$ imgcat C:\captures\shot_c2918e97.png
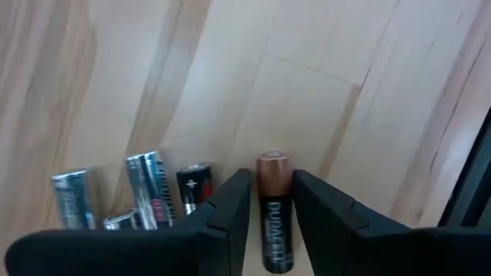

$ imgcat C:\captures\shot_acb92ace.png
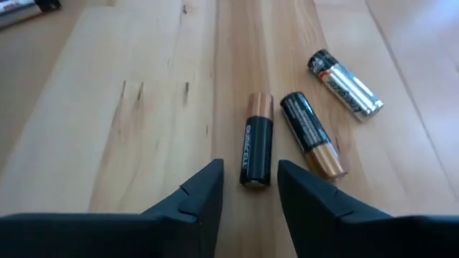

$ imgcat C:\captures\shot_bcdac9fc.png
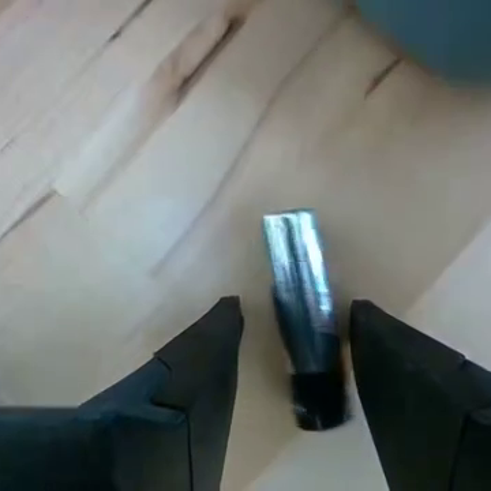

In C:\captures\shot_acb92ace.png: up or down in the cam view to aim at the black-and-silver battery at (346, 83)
Up.

